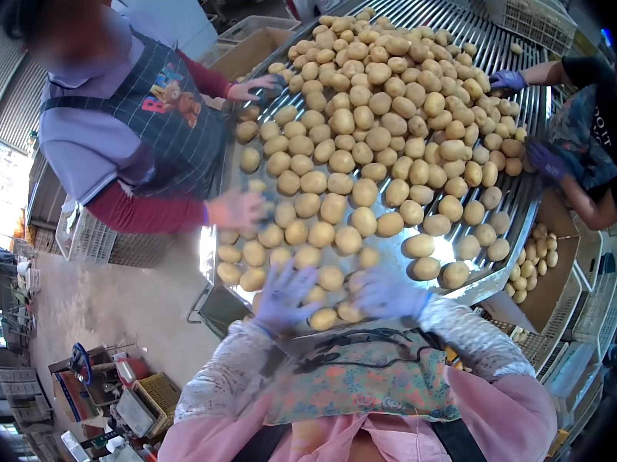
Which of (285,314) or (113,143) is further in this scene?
(285,314)

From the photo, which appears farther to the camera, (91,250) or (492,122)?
(91,250)

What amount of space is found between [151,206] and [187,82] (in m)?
0.297

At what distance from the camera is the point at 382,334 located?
44.5 centimetres

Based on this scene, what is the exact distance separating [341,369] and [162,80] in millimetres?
618

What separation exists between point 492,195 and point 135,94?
0.852m

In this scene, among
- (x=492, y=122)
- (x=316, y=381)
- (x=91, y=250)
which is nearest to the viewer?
(x=316, y=381)

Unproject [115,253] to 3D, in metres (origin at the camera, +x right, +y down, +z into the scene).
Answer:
(-1.187, 0.147, 1.111)

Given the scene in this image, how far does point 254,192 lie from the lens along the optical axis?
22.80 inches

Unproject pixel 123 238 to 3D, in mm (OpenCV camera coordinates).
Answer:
(-1091, 54, 1099)

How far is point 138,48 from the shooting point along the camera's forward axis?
276mm

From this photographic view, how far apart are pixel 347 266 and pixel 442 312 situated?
10.32 inches

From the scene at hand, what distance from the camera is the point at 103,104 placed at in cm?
26.1

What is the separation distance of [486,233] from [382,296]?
11.78 inches

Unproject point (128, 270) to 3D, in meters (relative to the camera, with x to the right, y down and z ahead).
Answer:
(-1.503, 0.351, 1.561)

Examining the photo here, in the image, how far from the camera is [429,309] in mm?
395

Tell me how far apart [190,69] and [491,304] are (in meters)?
1.214

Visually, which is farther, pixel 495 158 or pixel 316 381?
pixel 495 158

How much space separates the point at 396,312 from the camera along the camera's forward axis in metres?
0.432

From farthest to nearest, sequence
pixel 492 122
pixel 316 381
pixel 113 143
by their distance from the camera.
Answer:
1. pixel 492 122
2. pixel 113 143
3. pixel 316 381

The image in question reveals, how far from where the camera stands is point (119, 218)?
0.364 metres

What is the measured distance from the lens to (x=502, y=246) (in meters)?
0.450

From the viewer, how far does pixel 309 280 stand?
0.536 metres
